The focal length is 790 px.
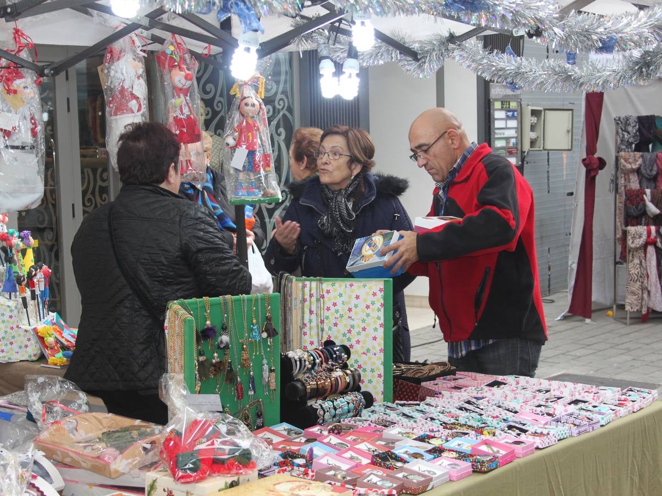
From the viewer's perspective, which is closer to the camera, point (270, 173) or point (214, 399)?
point (214, 399)

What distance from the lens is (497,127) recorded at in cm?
937

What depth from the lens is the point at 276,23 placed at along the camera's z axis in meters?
3.98

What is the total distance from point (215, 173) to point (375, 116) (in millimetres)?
5606

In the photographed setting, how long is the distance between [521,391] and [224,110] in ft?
15.2

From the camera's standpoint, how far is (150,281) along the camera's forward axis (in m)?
2.61

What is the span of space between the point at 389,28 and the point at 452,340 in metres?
1.83

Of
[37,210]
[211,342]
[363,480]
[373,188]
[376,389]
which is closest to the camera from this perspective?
[363,480]

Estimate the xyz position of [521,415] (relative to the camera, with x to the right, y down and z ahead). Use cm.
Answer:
(63, 56, 262)

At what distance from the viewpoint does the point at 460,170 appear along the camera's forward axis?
123 inches

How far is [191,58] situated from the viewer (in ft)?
11.0

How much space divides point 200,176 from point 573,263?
6.10m

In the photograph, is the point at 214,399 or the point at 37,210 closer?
the point at 214,399

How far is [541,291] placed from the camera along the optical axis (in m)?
10.8

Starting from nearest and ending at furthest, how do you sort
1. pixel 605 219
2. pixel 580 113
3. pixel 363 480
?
pixel 363 480
pixel 605 219
pixel 580 113

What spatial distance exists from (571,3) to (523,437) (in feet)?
7.56

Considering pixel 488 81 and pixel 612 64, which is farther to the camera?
pixel 488 81

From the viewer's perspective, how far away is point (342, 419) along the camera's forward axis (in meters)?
2.64

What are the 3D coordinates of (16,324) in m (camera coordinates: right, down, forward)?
(-1.45, 0.35, 3.66)

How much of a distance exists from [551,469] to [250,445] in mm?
977

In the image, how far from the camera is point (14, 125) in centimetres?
331

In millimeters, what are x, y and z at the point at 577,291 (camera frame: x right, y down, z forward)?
(2719, 483, 8669)

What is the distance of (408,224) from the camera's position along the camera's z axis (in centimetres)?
358
